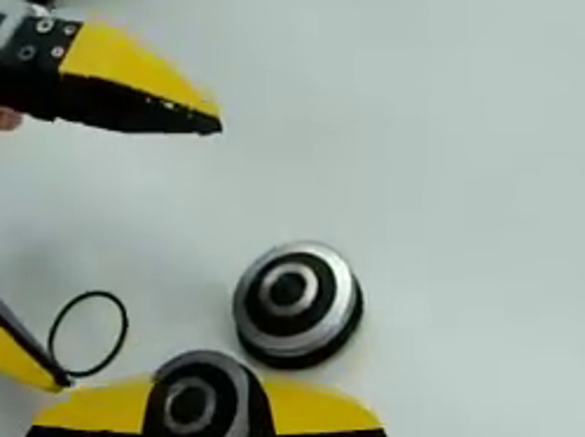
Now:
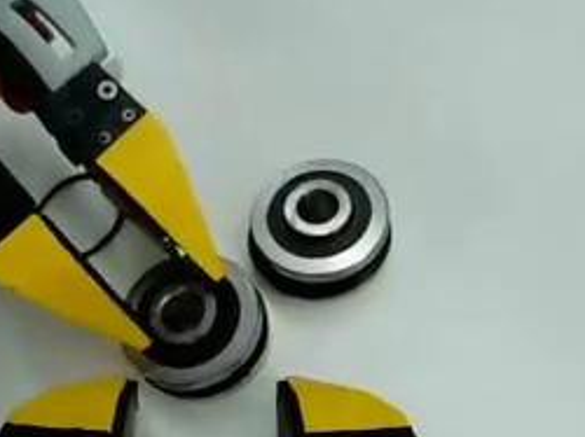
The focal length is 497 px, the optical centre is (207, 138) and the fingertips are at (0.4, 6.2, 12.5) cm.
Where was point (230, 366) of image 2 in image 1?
out of view
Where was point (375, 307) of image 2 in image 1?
[357, 365]
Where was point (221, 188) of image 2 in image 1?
[207, 290]
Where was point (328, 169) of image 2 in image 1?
[293, 251]
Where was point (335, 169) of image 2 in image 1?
[299, 250]
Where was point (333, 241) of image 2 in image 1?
[308, 316]
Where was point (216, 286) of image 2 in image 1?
[213, 376]
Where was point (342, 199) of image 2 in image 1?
[309, 277]
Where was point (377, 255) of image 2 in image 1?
[351, 318]
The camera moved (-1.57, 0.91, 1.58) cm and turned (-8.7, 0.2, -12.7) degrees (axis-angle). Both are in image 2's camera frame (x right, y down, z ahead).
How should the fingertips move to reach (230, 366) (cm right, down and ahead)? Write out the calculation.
In image 1: out of view, so can't triangulate
Estimated depth ≈ 12.1 cm
Right of the camera ≈ 0.6 cm
Down from the camera ≈ 6.0 cm
Offset = (right, down, depth) - fingertips = (0.6, 6.0, 12.1) - (0.4, 6.2, 12.5) = (0.2, -0.2, -0.4) cm
Would the fingertips close on that exact spot? yes
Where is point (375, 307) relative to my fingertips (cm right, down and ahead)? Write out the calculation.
In image 1: (357, 365)
Lens distortion: large, but it has little effect on this depth
Without the rotation = (357, 365) rotated by (8.7, -0.2, 12.7) degrees = (304, 304)
Shift in x = 304 - 375 = -71 px
Pixels from centre = 304 - 207 = 97 px
Depth = (focal length × move right - pixels from centre × move ahead) / shift = (497 × (-1.57) - 97 × 1.58) / (-71) = (-780.29 - 153.26) / (-71) = -933.55 / (-71) = 13.1 cm
Right of the camera ≈ 4.8 cm
Down from the camera ≈ 4.9 cm
Offset = (right, down, depth) - fingertips = (4.8, 4.9, 13.1) - (0.4, 6.2, 12.5) = (4.4, -1.3, 0.6) cm
Would the fingertips close on that exact spot? maybe
